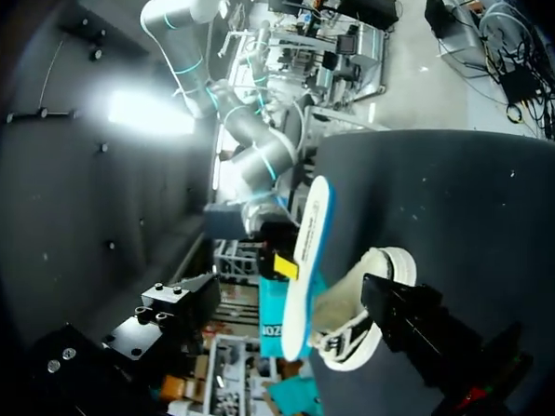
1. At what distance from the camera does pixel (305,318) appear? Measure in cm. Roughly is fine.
About 18 centimeters from the camera.
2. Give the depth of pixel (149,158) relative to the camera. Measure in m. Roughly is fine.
Somewhere near 3.34 meters.
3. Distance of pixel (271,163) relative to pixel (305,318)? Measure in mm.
About 336 millimeters, straight-line.
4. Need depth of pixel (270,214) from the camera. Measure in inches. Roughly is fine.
About 15 inches.
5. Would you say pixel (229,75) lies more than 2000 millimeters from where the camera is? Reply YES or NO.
YES
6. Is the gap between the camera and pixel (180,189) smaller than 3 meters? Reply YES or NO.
NO
